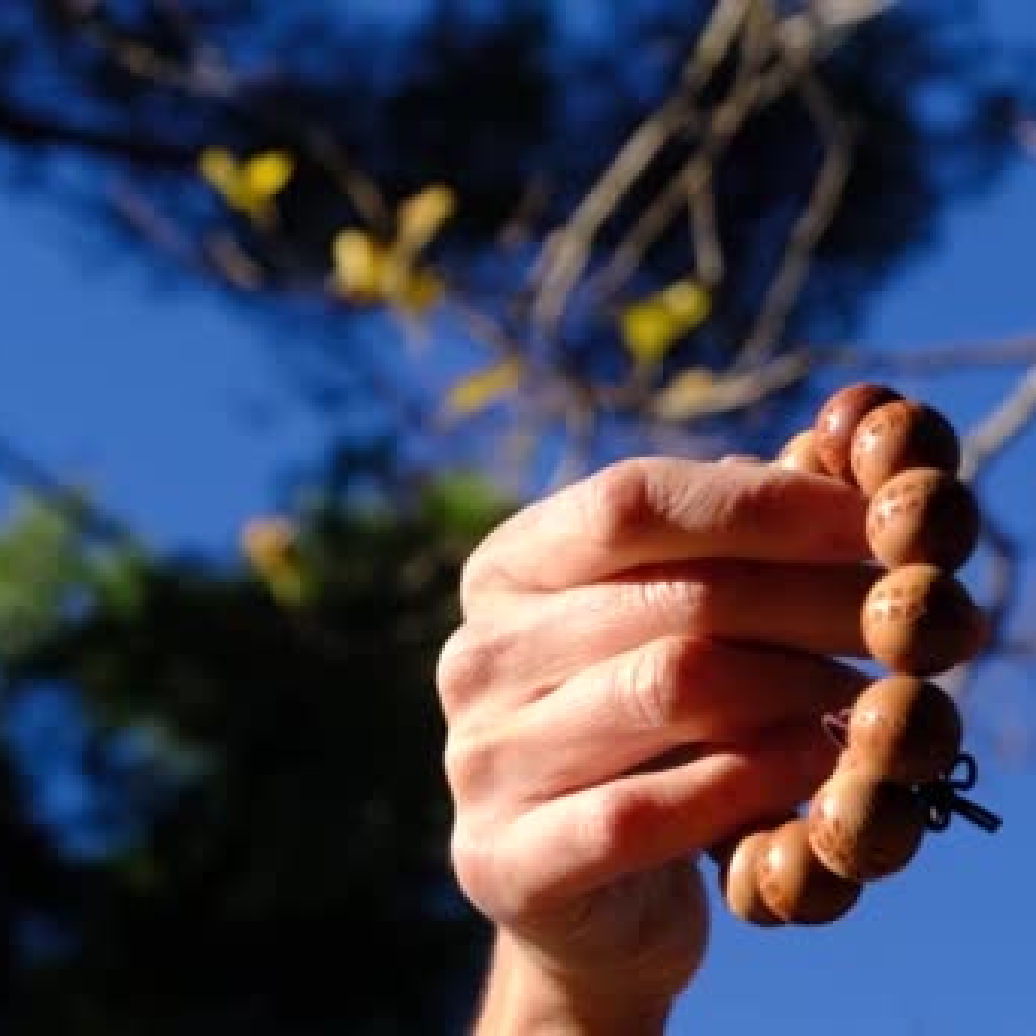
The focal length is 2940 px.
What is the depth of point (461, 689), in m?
0.534
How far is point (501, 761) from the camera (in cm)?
52.7
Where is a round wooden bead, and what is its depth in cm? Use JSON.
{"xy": [922, 622], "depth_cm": 46.9}
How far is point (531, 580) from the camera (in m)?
0.525
